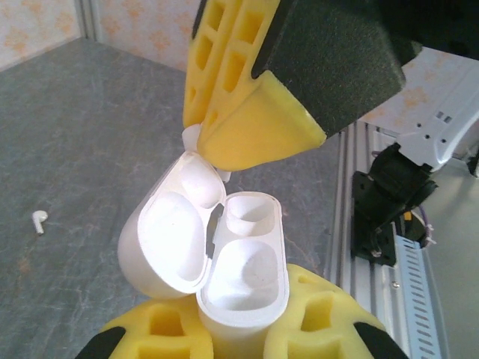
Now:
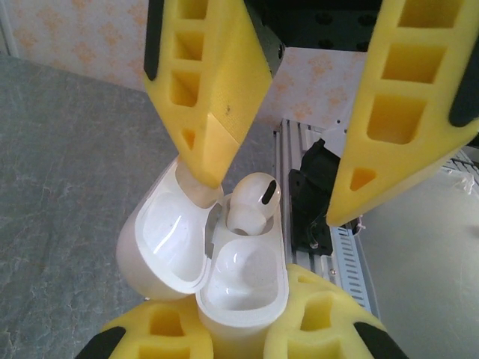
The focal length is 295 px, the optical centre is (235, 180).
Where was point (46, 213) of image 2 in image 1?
[117, 187]
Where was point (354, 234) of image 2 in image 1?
[421, 248]
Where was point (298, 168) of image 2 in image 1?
[364, 171]
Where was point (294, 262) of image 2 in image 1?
[351, 267]
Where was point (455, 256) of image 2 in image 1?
out of view
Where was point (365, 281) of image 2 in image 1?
[432, 301]
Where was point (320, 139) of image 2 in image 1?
[395, 143]
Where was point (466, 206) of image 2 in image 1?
out of view
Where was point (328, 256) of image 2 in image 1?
[391, 267]
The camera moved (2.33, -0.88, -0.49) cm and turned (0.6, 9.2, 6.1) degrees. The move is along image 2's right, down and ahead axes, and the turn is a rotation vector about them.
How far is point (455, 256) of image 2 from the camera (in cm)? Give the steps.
Same point in image 1: out of view, so can't triangulate
Depth: about 55.6 cm
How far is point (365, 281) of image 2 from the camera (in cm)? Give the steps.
Same point in image 1: (432, 301)
Lens distortion: small
With the camera's turn undone = (432, 301) rotated by (-0.6, -9.2, -6.1) degrees = (381, 276)
Shift in x = 381 - 365 = 16 px
Pixels from centre = 381 - 235 = 146 px
Depth = (focal length * move right - pixels from centre * move ahead) / shift = (295 * 2.33 - 146 * (-0.49)) / 16 = (687.35 - (-71.54)) / 16 = 758.89 / 16 = 47.4 cm
